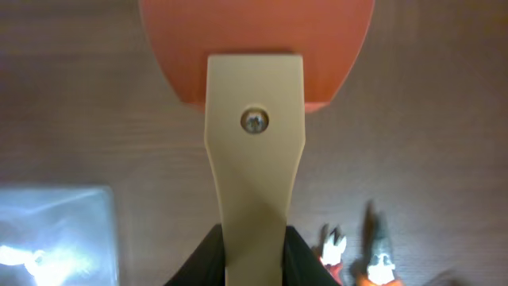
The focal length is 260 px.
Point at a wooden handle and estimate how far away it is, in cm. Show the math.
Position in the image: (256, 82)
Endpoints: (213, 170), (296, 170)
Span in pixels = 296 - 213 = 83 px
True span ≈ 2.6 cm
Distance = focal length * true span / span in pixels = 260 * 2.6 / 83 = 8.1 cm
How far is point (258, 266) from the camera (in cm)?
8.2
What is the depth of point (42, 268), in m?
0.27
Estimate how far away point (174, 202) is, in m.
0.26
